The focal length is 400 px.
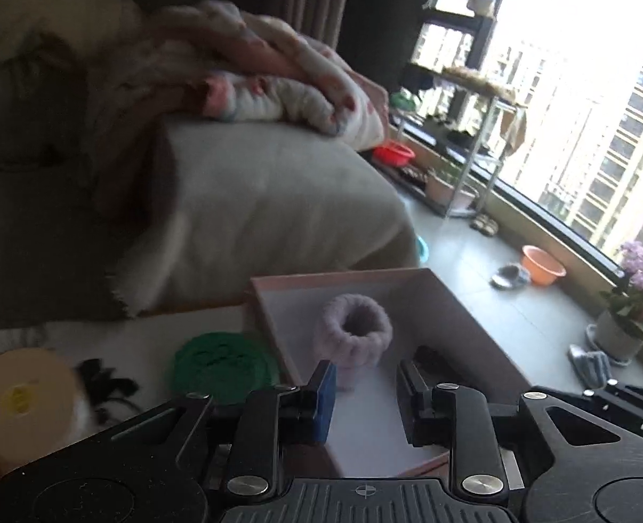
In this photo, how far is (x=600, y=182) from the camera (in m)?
1.838

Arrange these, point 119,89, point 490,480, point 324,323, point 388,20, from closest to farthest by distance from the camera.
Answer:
1. point 490,480
2. point 324,323
3. point 119,89
4. point 388,20

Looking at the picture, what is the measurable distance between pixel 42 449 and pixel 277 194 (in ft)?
0.899

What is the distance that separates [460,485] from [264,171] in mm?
332

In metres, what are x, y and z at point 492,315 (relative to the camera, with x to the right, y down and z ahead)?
(0.682, 0.217, 1.494)

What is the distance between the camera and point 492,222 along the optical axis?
217.0 centimetres

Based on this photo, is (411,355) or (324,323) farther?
(411,355)

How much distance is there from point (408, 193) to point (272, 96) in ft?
6.539

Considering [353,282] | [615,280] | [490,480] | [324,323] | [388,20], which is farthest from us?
[615,280]

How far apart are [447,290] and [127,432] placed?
1.167 feet

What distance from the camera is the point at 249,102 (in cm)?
44.9

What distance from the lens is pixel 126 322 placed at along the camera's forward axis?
1.083 feet

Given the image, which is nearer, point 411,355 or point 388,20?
point 411,355

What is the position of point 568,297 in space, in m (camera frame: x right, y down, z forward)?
(1.258, 0.180, 1.770)

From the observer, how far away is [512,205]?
2140mm

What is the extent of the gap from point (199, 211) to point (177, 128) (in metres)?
0.156

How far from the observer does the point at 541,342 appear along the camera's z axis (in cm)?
140.3

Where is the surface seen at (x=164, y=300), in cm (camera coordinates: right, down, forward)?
(-14.3, 3.4, 34.4)

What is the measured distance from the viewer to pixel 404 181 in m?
2.434

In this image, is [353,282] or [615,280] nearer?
[353,282]

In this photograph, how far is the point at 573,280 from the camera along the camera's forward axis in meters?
1.788

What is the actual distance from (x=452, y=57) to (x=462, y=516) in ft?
9.454

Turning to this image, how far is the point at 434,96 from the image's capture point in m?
2.411
